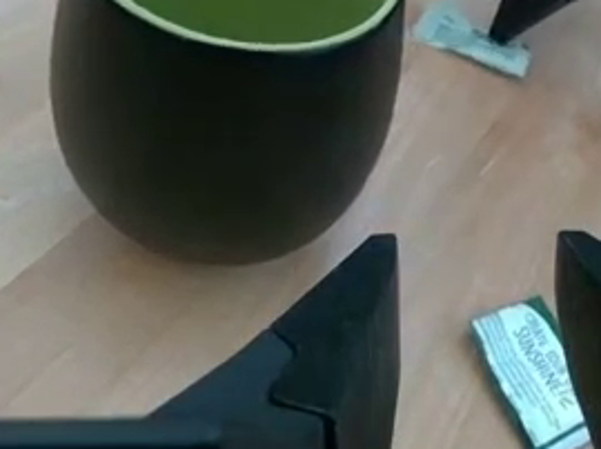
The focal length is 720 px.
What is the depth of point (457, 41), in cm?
36.8
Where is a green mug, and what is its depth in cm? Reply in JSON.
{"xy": [230, 18], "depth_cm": 23.9}
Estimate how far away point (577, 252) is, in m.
0.096
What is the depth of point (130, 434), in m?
0.035
